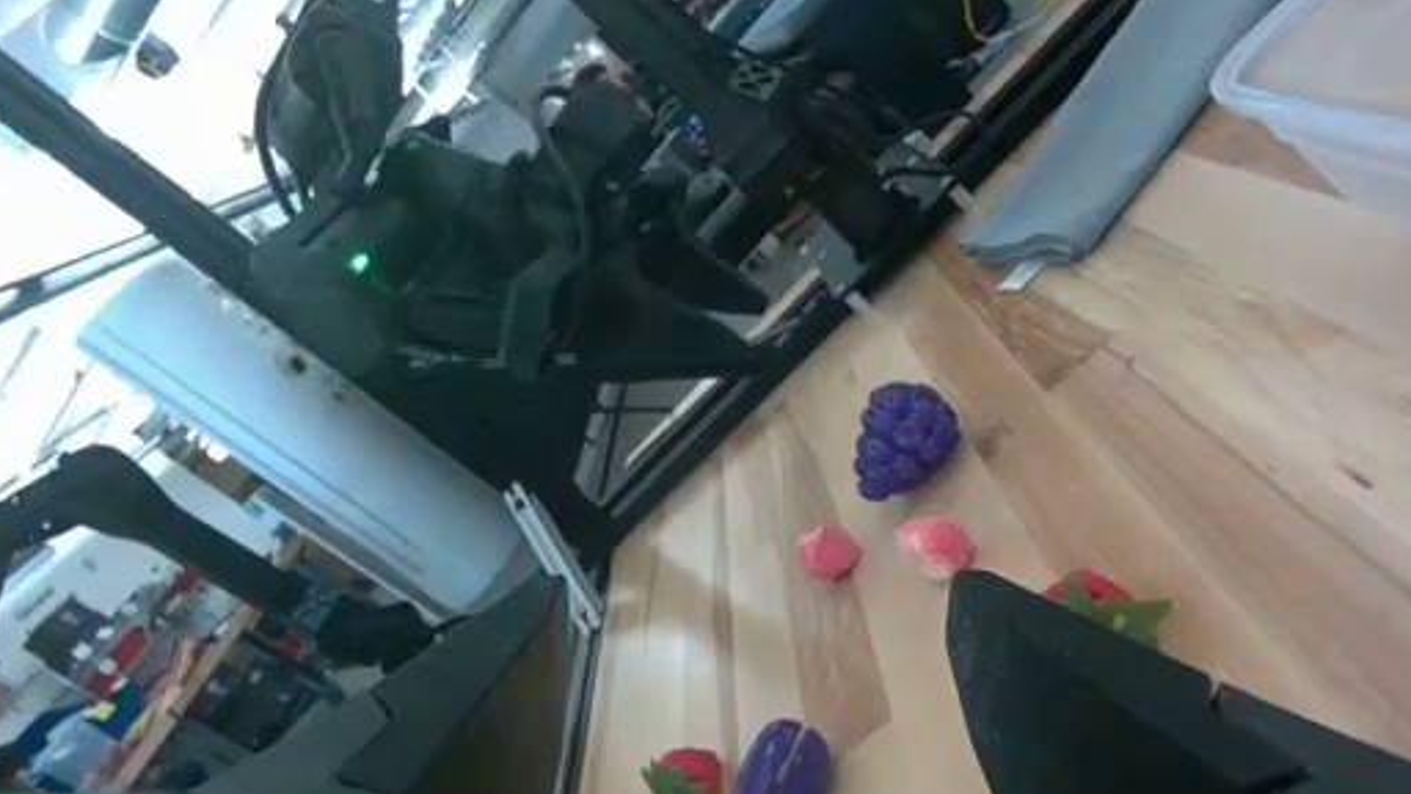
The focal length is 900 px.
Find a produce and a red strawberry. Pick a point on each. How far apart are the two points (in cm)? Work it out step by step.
Produce: at (908, 442), depth ~ 45.2 cm
Red strawberry: at (682, 776), depth ~ 42.9 cm
Difference in the image plane ~ 19.6 cm
Depth difference = 45.2 - 42.9 = 2.3 cm
Distance = sqrt(difference in the image plane**2 + depth difference**2) = sqrt(19.6**2 + 2.3**2) = 19.7 cm
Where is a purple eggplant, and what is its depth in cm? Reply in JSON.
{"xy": [778, 781], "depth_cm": 36.7}
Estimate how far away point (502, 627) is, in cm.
9.0
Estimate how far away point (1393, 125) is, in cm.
23.6
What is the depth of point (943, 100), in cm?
106.2
